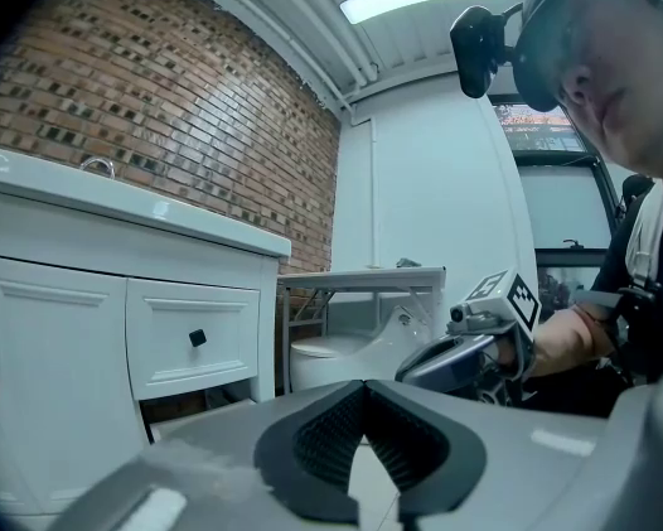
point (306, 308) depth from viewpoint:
109.1 centimetres
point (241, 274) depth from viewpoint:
44.5 centimetres
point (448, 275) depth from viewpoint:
93.3 centimetres
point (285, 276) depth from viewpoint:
81.2 centimetres
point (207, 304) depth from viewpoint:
36.9 centimetres
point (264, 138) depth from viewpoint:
105.4 centimetres
